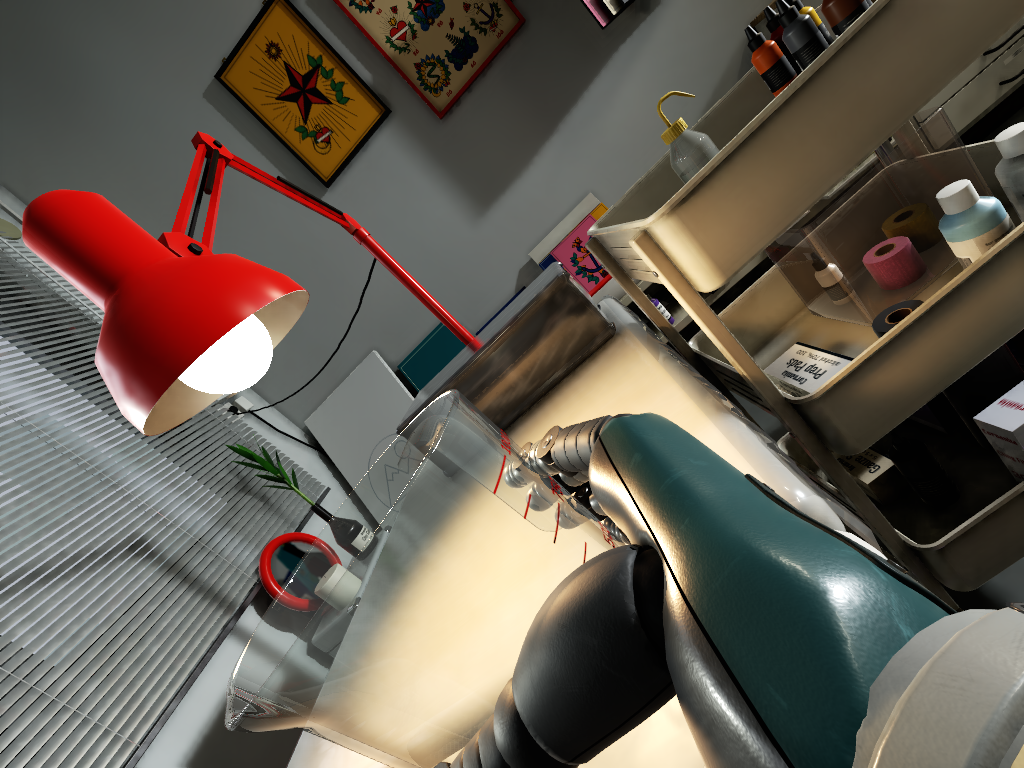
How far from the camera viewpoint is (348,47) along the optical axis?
165.6cm

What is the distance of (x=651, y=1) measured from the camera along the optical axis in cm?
161.2

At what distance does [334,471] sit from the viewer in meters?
2.116

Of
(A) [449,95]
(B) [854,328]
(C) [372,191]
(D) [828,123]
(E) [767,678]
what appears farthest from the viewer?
(C) [372,191]

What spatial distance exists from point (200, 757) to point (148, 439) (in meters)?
0.910

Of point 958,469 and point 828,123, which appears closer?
point 828,123

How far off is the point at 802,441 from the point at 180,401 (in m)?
0.634

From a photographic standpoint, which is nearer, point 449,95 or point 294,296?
point 294,296

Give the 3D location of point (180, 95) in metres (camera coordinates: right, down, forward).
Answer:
(-1.255, -1.092, 1.705)

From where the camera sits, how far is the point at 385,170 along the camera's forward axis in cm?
178.7

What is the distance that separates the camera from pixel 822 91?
0.385 metres

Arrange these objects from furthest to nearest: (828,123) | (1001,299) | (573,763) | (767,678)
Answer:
(1001,299), (828,123), (573,763), (767,678)

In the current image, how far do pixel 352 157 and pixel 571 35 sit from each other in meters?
0.932

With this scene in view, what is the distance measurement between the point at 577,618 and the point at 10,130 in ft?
9.042

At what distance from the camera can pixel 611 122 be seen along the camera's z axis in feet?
5.688

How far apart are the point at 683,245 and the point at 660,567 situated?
0.392m

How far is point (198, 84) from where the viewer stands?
1.693 metres

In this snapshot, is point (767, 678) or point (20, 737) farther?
point (20, 737)

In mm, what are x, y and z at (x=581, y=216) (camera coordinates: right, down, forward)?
(277, -668, 1795)

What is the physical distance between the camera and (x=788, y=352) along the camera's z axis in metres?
0.605

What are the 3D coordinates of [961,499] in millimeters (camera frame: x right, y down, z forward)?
(621, 160, 622)

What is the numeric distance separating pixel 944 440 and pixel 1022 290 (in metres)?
0.353

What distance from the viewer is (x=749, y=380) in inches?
19.13
